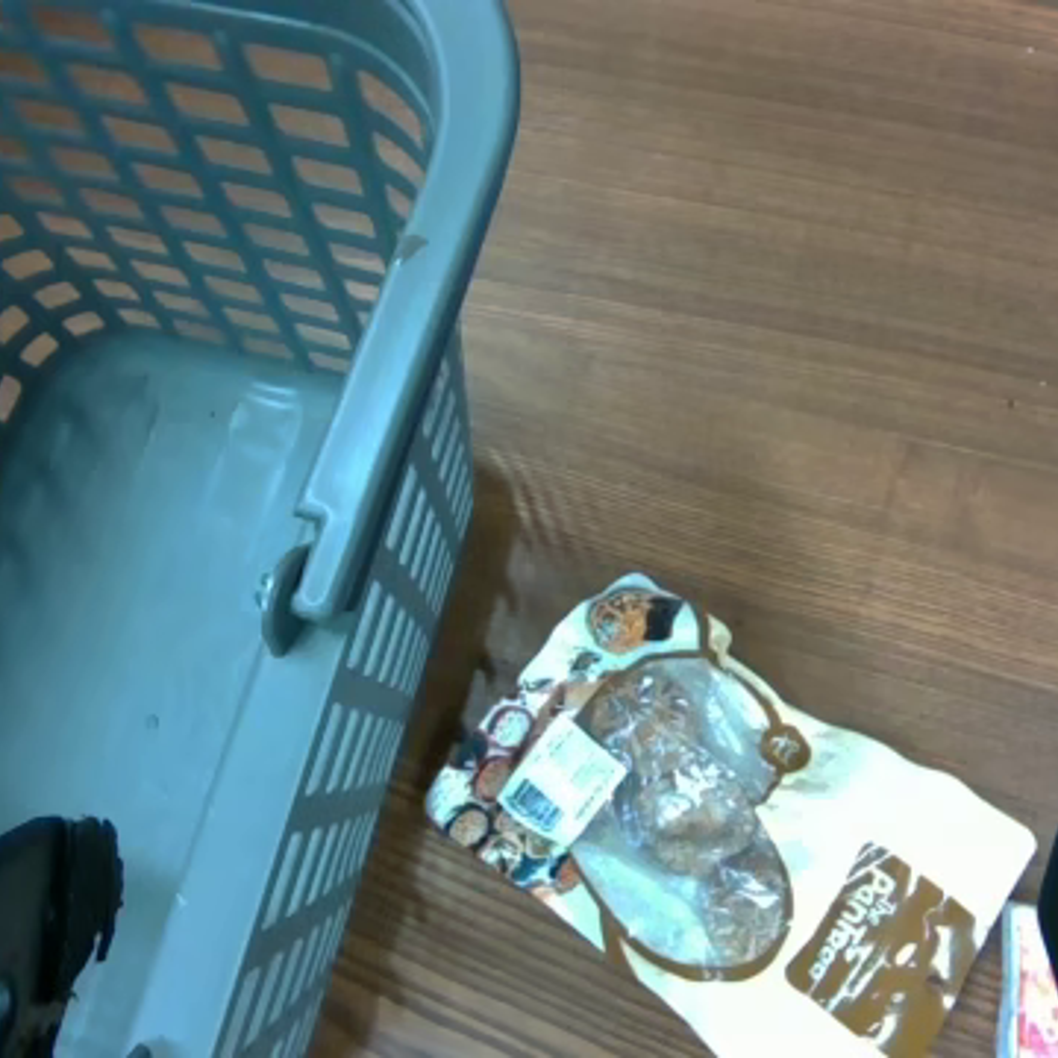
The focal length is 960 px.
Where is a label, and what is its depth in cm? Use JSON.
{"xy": [562, 783], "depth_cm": 41.8}
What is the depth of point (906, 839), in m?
0.406
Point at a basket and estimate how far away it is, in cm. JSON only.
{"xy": [54, 239], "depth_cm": 40.9}
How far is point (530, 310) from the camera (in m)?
0.511
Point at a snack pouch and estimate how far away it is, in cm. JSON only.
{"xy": [780, 868], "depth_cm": 40.1}
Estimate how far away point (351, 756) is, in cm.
29.7
